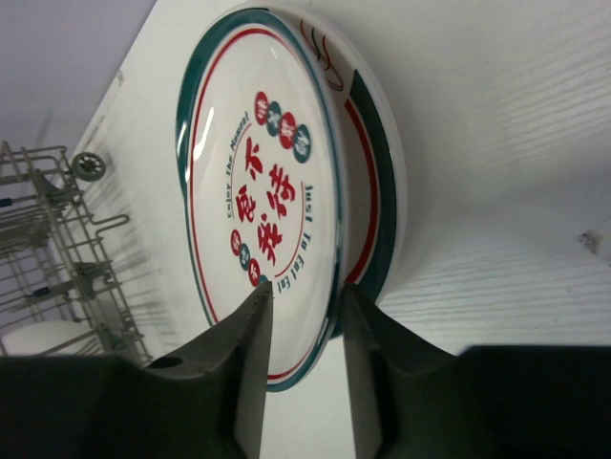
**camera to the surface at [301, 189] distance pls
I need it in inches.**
7.3

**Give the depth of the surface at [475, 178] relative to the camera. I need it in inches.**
6.7

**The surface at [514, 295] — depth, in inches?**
6.9

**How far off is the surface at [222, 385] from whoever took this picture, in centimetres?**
6.0

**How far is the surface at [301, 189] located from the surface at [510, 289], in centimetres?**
11.0

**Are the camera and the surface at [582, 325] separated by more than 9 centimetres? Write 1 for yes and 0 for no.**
1

